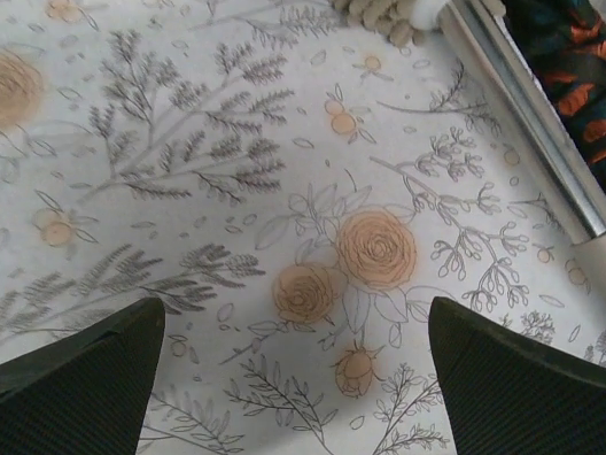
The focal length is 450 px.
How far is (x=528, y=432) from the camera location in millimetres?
83

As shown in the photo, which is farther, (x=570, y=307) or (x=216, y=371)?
(x=570, y=307)

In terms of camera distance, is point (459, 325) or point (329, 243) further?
point (329, 243)

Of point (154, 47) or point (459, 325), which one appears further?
point (154, 47)

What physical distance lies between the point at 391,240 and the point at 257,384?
90 mm

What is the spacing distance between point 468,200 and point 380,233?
54 mm

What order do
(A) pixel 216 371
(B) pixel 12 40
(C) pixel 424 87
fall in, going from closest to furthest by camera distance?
(A) pixel 216 371, (B) pixel 12 40, (C) pixel 424 87

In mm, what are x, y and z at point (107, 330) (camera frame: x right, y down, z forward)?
(-49, 26, 110)

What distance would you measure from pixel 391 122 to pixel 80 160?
0.148 meters

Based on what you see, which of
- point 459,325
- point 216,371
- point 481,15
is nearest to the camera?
point 459,325

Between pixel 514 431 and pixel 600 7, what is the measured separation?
312 millimetres

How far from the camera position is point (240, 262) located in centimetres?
19.0

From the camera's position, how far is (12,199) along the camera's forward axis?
6.95 inches

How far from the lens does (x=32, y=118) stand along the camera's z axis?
0.189 m

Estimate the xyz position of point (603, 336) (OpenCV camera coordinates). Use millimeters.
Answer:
(152, 55, 223)

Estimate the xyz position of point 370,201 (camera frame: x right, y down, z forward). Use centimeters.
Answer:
(3.2, -1.2, 21.5)

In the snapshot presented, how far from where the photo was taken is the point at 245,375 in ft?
0.577

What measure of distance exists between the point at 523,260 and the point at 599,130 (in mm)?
112

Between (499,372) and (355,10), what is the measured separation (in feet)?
0.623

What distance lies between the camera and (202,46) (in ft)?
0.720

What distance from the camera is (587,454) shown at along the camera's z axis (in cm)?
6.6

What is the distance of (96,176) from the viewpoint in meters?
0.188

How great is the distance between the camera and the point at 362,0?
222 millimetres
